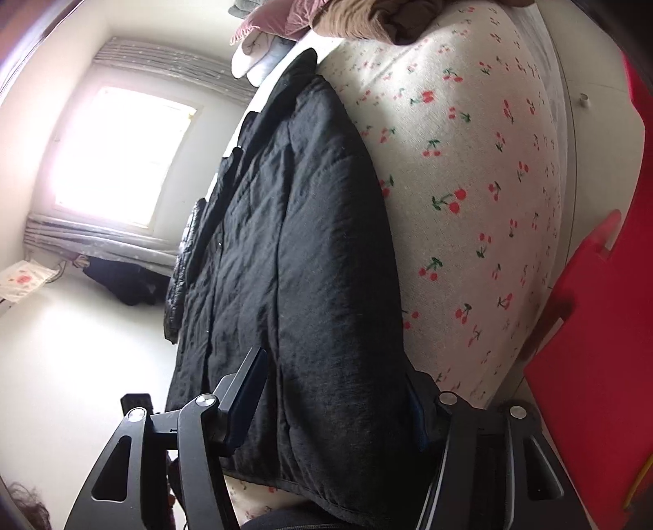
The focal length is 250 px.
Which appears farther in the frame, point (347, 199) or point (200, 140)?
point (200, 140)

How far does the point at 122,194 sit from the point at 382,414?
292.3cm

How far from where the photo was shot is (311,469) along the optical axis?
8.9cm

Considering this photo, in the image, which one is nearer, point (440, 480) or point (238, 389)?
point (440, 480)

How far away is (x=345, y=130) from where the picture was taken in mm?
149

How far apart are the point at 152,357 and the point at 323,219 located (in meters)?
2.07

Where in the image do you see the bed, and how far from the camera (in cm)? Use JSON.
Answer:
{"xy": [469, 171], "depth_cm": 10.3}

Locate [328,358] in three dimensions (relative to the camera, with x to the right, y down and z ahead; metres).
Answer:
(0.000, 0.029, 0.098)

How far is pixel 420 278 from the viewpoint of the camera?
11.2cm

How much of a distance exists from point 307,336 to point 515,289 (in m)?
0.13

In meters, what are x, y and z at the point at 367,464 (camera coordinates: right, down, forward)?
(0.014, 0.064, 0.074)

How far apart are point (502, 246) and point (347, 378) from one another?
0.351 feet

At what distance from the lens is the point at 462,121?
0.333ft

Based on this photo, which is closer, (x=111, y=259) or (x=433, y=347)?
(x=433, y=347)

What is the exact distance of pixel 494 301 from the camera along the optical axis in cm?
12.2

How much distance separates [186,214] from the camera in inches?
86.28

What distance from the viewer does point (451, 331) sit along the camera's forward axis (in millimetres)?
114

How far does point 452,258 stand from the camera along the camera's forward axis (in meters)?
0.11
